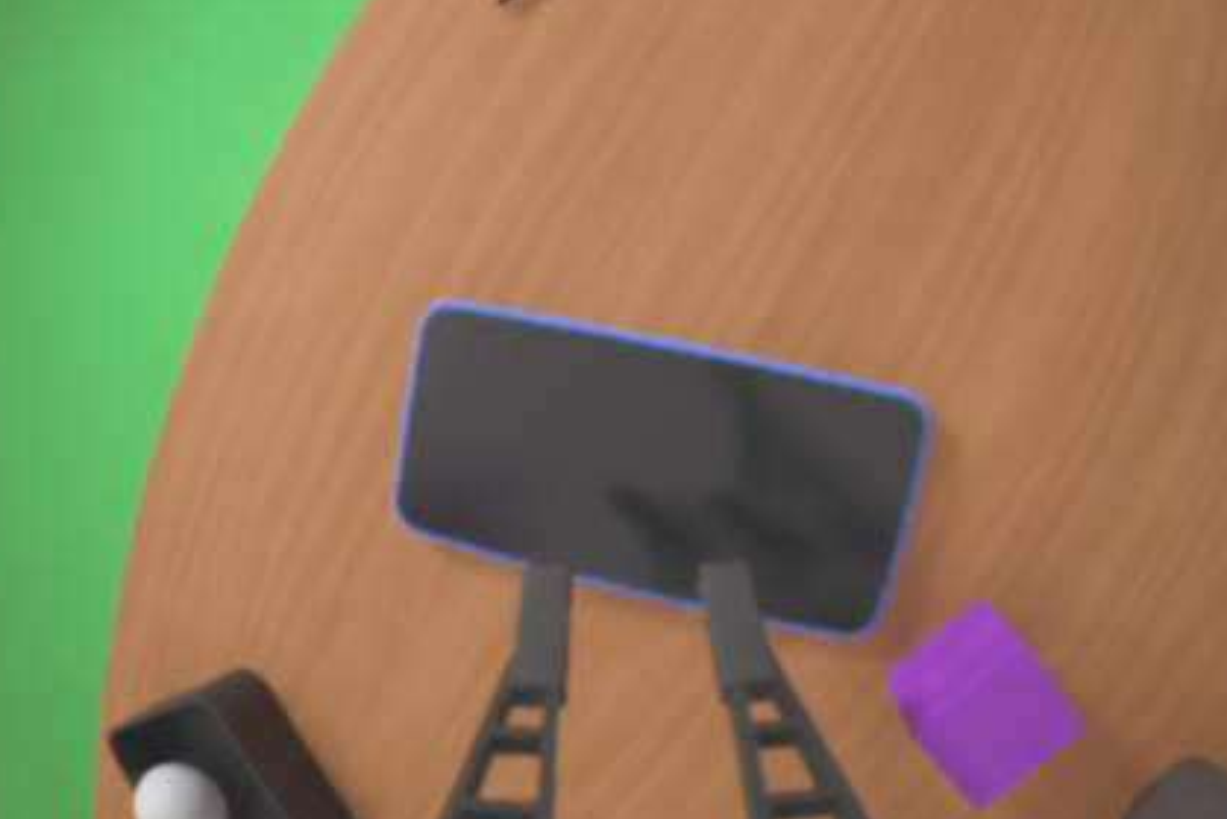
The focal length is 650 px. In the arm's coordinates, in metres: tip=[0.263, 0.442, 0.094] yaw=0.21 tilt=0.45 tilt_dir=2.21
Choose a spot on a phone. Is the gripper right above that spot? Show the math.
Phone: at (658, 462)
Going straight down, the gripper lands at: (658, 529)
Offset right in the picture ≈ 0.000 m
Offset up in the picture ≈ 0.018 m
Picture right, in the arm's axes = (cos(yaw), sin(yaw)) = (cos(0.21), sin(0.21)) = (0.978, 0.208)
Picture up, in the arm's axes = (-sin(yaw), cos(yaw)) = (-0.208, 0.978)
Move = offset right × picture right + offset up × picture up = 0.000 × (0.978, 0.208) + 0.018 × (-0.208, 0.978) = (-0.004, 0.018) m
Goal = tip + move = (0.263, 0.442) + (-0.004, 0.018) = (0.259, 0.460) m
Length of the move = √((-0.004)² + 0.018²) = 0.018 m
Lined up (within 0.02 m)? 0.018 < 0.02, so yes
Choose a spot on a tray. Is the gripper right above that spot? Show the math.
Tray: at (274, 761)
Going straight down, the gripper lands at: (658, 529)
Offset right in the picture ≈ -0.136 m
Offset up in the picture ≈ -0.097 m
Picture right, in the arm's axes = (cos(yaw), sin(yaw)) = (cos(0.21), sin(0.21)) = (0.978, 0.208)
Picture up, in the arm's axes = (-sin(yaw), cos(yaw)) = (-0.208, 0.978)
Move = offset right × picture right + offset up × picture up = -0.136 × (0.978, 0.208) + (-0.097) × (-0.208, 0.978) = (-0.113, -0.123) m
Goal = tip + move = (0.263, 0.442) + (-0.113, -0.123) = (0.150, 0.319) m
Length of the move = √((-0.113)² + (-0.123)²) = 0.167 m
Lined up (within 0.02 m)? 0.167 ≥ 0.02, so no
